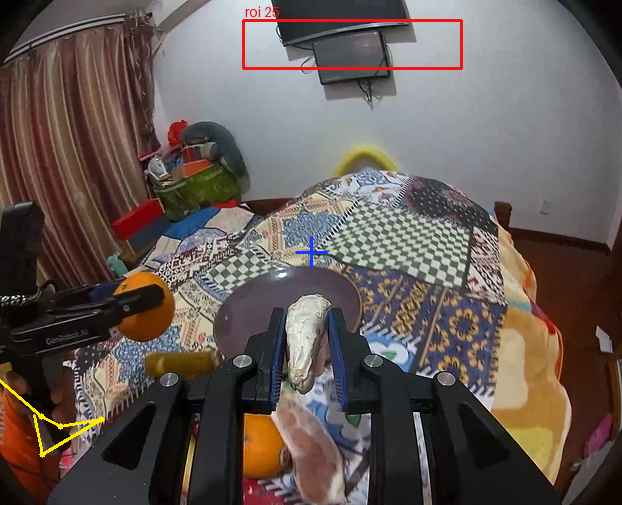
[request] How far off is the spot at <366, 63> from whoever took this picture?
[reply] Estimated at 35.5in.
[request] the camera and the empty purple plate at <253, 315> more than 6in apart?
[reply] Yes.
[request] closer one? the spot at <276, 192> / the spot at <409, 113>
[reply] Going with the spot at <409, 113>.
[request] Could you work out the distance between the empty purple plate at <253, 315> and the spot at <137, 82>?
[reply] Roughly 87.7in.
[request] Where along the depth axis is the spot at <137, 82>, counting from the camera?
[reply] 48.3in, roughly.
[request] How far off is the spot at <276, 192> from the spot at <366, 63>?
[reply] Just about 43.1in.
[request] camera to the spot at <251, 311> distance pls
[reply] 12.7in, roughly.
